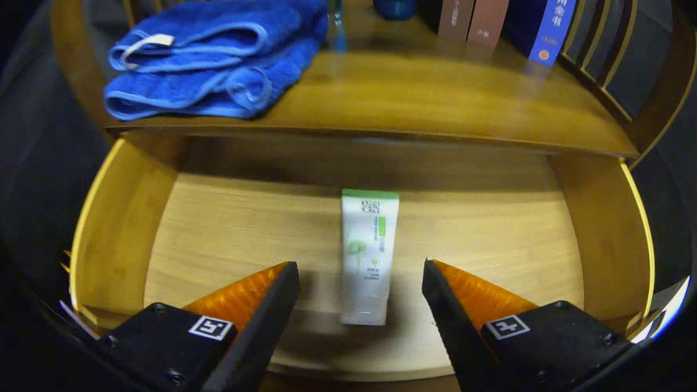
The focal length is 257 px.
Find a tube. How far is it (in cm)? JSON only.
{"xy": [367, 254], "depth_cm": 20.9}
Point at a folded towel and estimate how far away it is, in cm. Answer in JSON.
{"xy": [216, 57], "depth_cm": 13.4}
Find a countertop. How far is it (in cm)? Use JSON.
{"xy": [420, 100], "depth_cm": 16.8}
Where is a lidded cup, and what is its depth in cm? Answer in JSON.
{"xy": [395, 0], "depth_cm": 25.4}
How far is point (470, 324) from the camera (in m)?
0.071
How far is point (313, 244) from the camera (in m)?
0.221
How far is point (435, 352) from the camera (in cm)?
15.3
